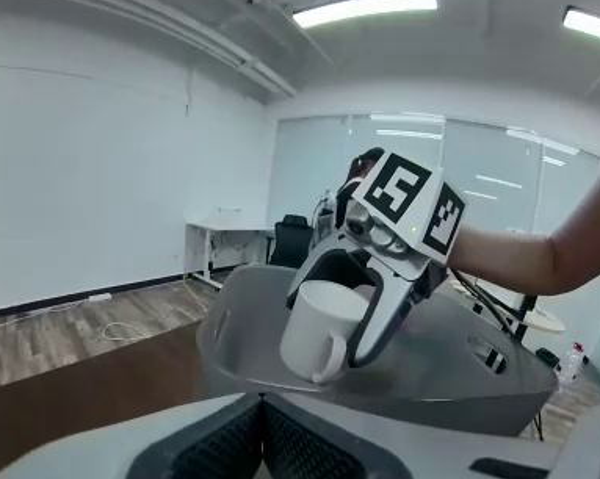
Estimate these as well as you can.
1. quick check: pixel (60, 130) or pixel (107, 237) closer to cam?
Comparing pixel (60, 130) and pixel (107, 237), the smaller distance from the camera belongs to pixel (60, 130).
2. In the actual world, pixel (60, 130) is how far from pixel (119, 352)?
A straight line from pixel (60, 130) to pixel (119, 352) would be 222.5 cm long.
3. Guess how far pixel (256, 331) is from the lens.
The distance between the lens and pixel (256, 331) is 33.4 cm.
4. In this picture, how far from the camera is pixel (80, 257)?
The camera sees pixel (80, 257) at a depth of 161.8 cm.
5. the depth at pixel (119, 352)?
Measured from the camera, pixel (119, 352) is 35.1 cm away.
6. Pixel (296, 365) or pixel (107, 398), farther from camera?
Comparing pixel (296, 365) with pixel (107, 398), the object at greater depth is pixel (107, 398).
